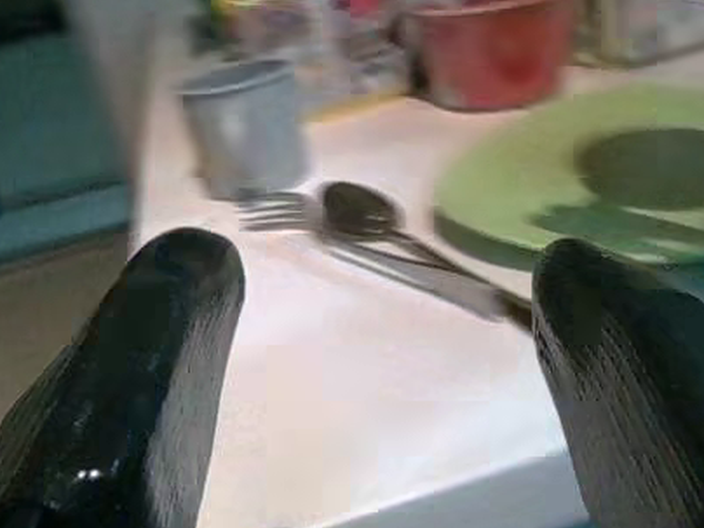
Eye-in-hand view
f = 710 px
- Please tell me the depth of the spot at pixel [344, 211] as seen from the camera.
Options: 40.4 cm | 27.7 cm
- 40.4 cm
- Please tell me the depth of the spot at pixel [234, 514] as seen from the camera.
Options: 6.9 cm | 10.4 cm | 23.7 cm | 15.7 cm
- 23.7 cm
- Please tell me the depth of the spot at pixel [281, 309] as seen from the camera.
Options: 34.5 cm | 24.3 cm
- 34.5 cm
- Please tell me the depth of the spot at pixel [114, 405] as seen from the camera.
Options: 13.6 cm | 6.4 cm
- 6.4 cm
